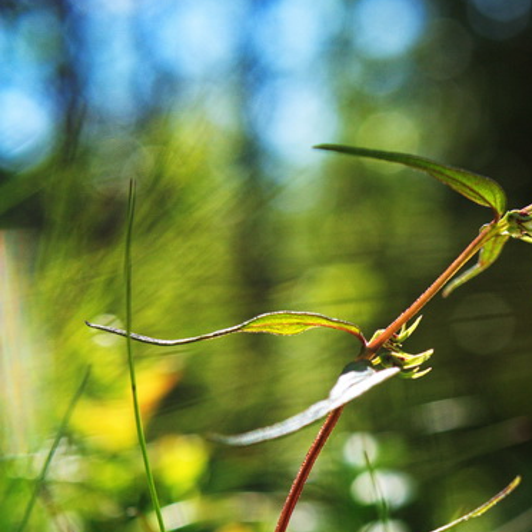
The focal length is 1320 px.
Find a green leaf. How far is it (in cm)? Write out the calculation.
Position in the image: (248, 326)
Edge pixels: (87, 326), (353, 323)
Size in pixels = sqrt((353 - 87)**2 + (326 - 323)**2) = 266 px
Actual size ~ 3.7 cm
Depth = focal length * actual size / size in pixels = 1320 * 3.7 / 266 = 18.4 cm
